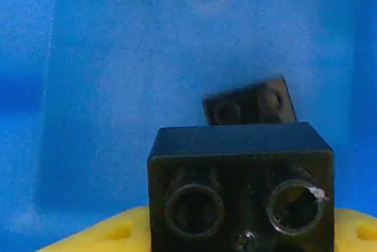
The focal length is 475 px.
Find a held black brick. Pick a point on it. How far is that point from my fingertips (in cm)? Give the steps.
Where the fingertips would meet: pixel (243, 238), depth ≈ 9.3 cm
Held black brick: pixel (240, 223), depth ≈ 7.7 cm
Ahead = object depth − fingertip depth = 7.7 − 9.3 = -1.6 cm
Right of the fingertips ≈ -0.1 cm
Down from the fingertips ≈ -0.8 cm
Straight-line distance = √(ahead² + right² + down²) = √((-1.6)² + (-0.1)² + (-0.8)²) = 1.8 cm
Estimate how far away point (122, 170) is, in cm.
19.1
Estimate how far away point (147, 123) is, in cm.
19.4
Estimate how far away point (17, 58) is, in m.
0.171
